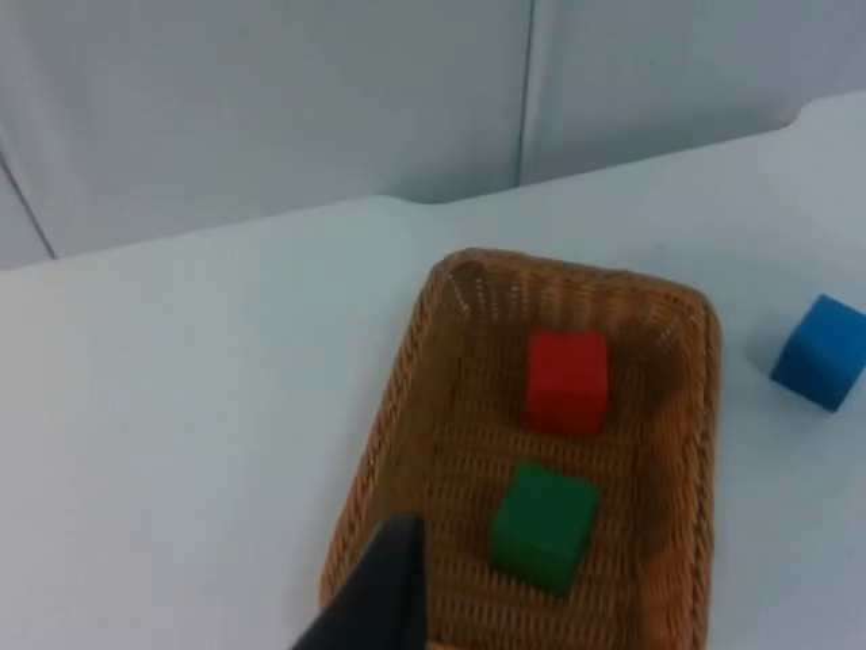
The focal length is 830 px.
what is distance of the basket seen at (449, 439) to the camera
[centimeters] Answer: 54 centimeters
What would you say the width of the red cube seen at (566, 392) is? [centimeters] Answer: 5 centimeters
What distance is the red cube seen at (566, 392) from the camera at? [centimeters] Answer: 51 centimeters
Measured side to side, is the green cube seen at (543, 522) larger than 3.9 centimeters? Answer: Yes
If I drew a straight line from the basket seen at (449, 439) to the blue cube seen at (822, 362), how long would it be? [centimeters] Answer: 25 centimeters
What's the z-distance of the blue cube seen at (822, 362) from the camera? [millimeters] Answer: 546 millimeters
